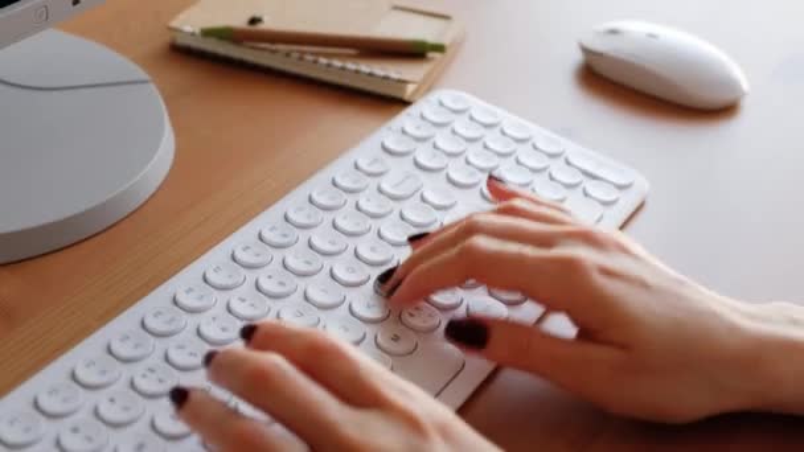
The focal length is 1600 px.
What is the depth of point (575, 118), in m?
0.733
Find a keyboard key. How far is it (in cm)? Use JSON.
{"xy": [60, 399], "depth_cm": 55.1}
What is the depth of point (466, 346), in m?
0.583
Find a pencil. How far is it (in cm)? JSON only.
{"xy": [324, 40], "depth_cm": 74.2}
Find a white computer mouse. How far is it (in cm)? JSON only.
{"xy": [665, 64], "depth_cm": 74.2}
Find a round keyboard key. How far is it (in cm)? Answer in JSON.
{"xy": [97, 372], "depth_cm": 56.3}
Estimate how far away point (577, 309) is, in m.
0.575
